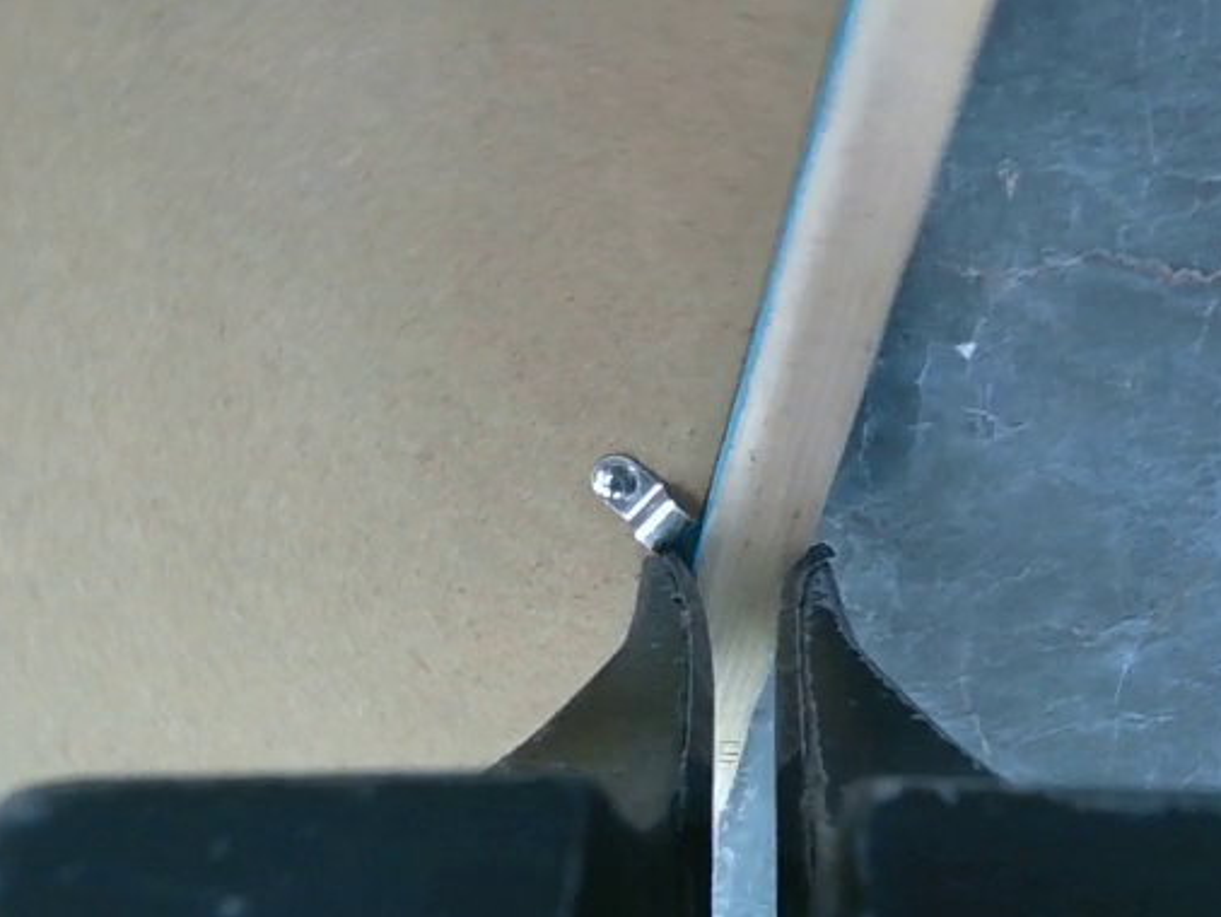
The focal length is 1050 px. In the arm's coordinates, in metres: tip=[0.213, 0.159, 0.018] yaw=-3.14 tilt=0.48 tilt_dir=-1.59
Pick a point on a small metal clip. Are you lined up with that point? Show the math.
Small metal clip: at (628, 486)
Going straight down, the gripper lands at: (750, 541)
Offset right in the image ≈ -0.018 m
Offset up in the image ≈ 0.010 m
Image right, in the arm's axes = (cos(yaw), sin(yaw)) = (cos(-3.14), sin(-3.14)) = (-1.000, -0.002)
Image up, in the arm's axes = (-sin(yaw), cos(yaw)) = (0.002, -1.000)
Move = offset right · image right + offset up · image up = -0.018 · (-1.000, -0.002) + 0.010 · (0.002, -1.000) = (0.018, -0.010) m
Target = tip + move = (0.213, 0.159) + (0.018, -0.010) = (0.231, 0.149) m
Distance to move = √(0.018² + (-0.010)²) = 0.021 m
Lined up (within 0.02 m)? 0.021 ≥ 0.02, so no
